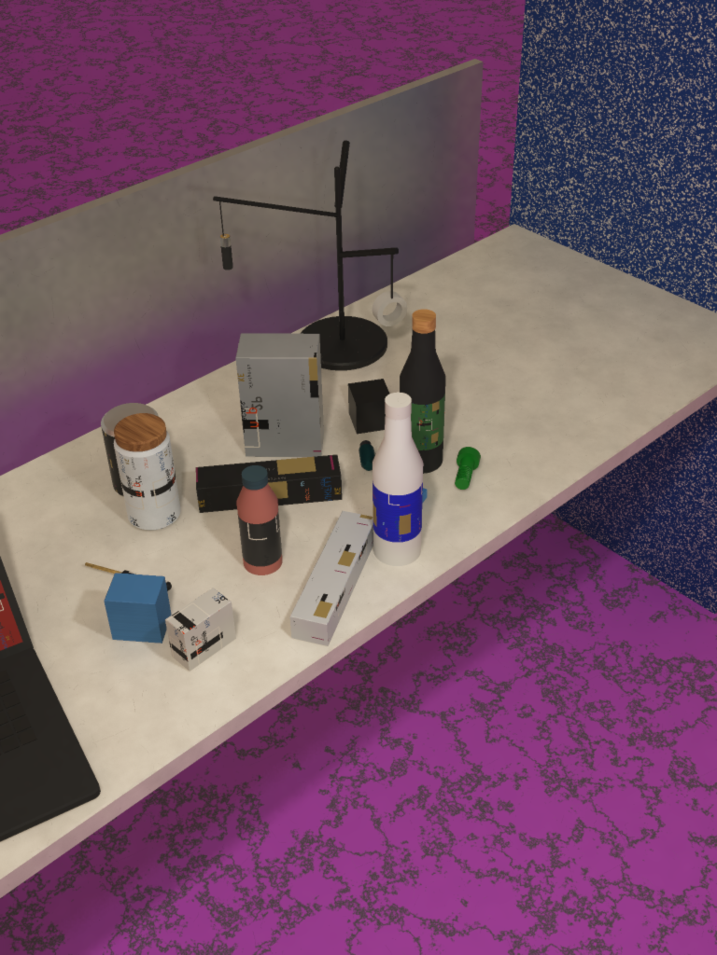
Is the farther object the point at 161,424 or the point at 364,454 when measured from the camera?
the point at 364,454

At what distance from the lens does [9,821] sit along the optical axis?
3.745 feet

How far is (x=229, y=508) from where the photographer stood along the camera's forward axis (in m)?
1.512

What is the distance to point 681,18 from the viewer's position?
5.516 ft

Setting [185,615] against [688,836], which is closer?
[185,615]

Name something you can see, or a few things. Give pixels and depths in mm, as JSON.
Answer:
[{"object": "box", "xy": [201, 629], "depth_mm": 1282}]

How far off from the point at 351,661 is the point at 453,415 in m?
0.631

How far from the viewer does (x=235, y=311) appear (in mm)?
1898

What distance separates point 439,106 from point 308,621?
108.1cm

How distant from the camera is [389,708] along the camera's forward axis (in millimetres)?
2024

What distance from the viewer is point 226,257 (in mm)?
1626

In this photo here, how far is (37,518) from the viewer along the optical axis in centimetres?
151.0

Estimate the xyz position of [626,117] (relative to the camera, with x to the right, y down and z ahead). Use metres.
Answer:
(0.425, -0.569, 1.829)

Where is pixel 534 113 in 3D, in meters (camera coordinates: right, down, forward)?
(0.299, -0.620, 1.966)

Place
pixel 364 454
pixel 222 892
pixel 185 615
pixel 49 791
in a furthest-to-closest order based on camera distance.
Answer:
pixel 222 892 > pixel 364 454 > pixel 185 615 > pixel 49 791

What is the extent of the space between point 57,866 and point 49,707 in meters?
0.664

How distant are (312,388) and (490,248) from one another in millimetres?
668

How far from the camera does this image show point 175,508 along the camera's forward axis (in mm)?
1485
